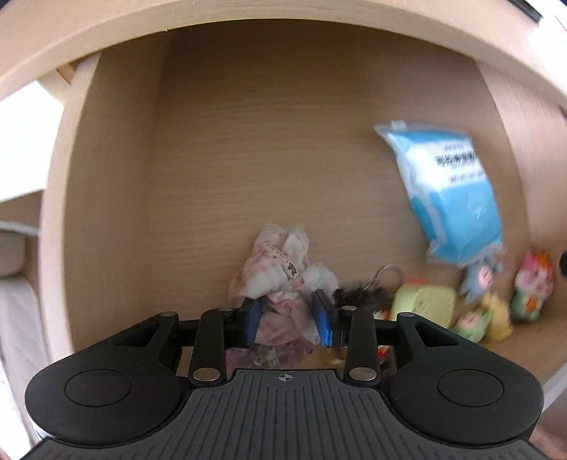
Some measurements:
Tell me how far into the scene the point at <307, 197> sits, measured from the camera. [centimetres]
19.0
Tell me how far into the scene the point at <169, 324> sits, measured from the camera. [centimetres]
8.4
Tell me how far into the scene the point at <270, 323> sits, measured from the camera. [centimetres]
14.3
